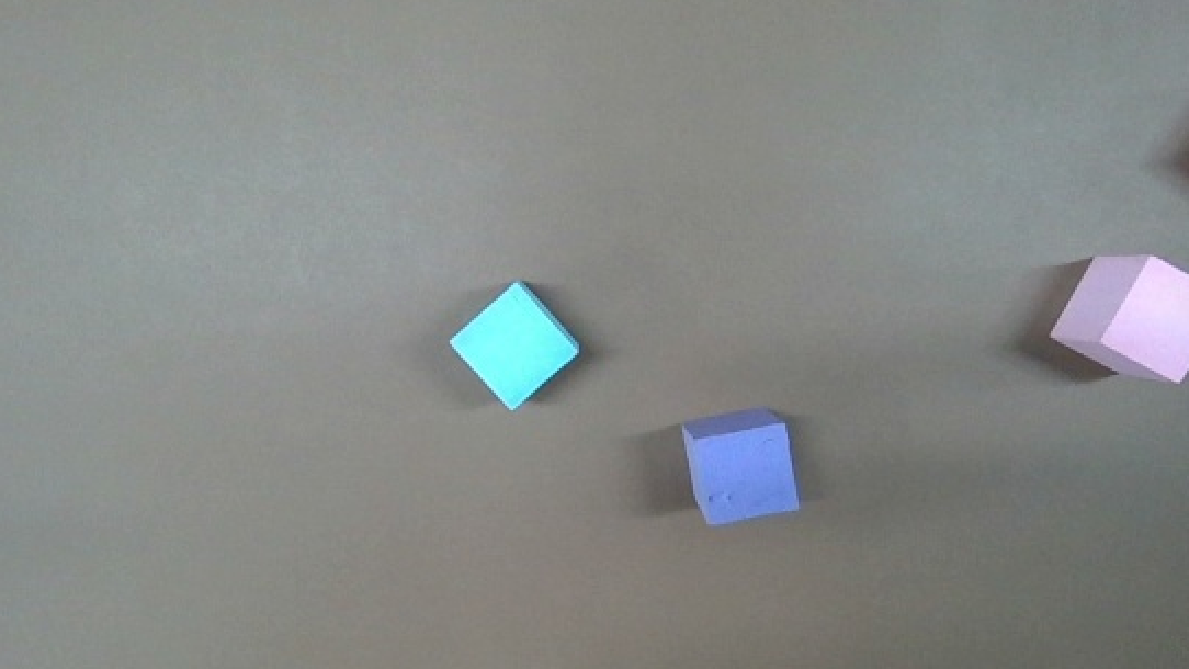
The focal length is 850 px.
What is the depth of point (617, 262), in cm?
60.0
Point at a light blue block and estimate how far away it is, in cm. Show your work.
Position in the image: (514, 345)
Endpoints: (482, 308), (548, 382)
Apparent span = √((548 - 482)² + (382 - 308)²) = 99 px
Actual span ≈ 6.3 cm
Distance from the camera = focal length · actual span / apparent span = 850 · 6.3 / 99 = 54.1 cm
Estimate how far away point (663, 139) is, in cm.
58.5
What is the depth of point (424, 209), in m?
0.597
